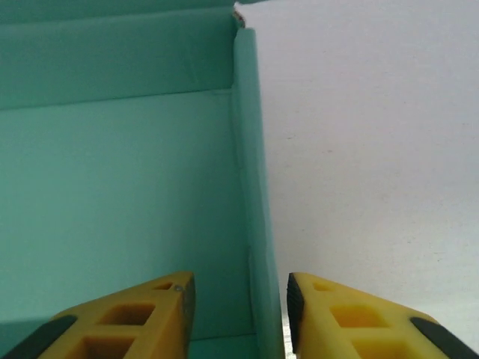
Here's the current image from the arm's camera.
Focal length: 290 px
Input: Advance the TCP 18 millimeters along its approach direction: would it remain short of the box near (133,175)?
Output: Yes.
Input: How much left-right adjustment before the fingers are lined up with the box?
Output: Left 45 millimeters.
